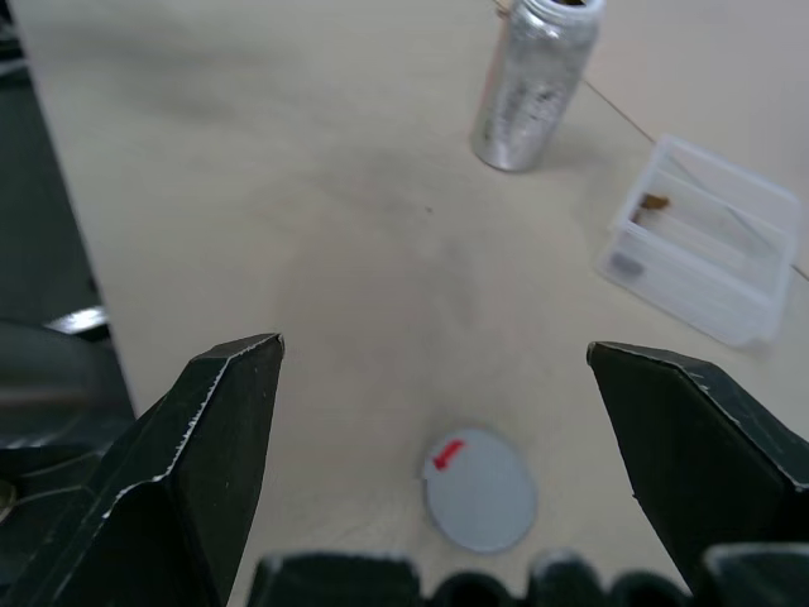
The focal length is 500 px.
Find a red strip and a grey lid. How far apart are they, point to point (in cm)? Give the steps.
Red strip: at (453, 445), depth ~ 24.1 cm
Grey lid: at (478, 483), depth ~ 23.2 cm
Gap in the image plane ~ 1.9 cm
Depth gap = 24.1 - 23.2 = 0.9 cm
Distance = sqrt(gap in the image plane**2 + depth gap**2) = sqrt(1.9**2 + 0.9**2) = 2.1 cm
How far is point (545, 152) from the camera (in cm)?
37.5
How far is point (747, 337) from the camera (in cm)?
28.8
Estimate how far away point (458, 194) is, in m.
0.34
